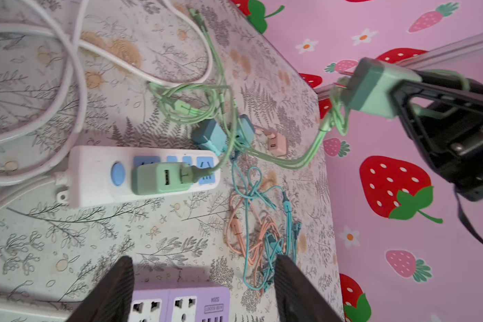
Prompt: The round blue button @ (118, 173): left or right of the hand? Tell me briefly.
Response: Left, as far as I can tell.

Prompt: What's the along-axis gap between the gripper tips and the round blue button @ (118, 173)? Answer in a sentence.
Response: I'd say 4.6 in.

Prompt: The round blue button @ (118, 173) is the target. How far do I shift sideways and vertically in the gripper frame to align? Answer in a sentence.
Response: Shift 3.3 in to the left and 1.7 in down.

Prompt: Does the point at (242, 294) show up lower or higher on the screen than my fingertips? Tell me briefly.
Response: The point at (242, 294) is lower in the image.

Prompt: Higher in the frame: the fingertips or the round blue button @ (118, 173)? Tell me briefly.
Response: The round blue button @ (118, 173) is higher in the frame.

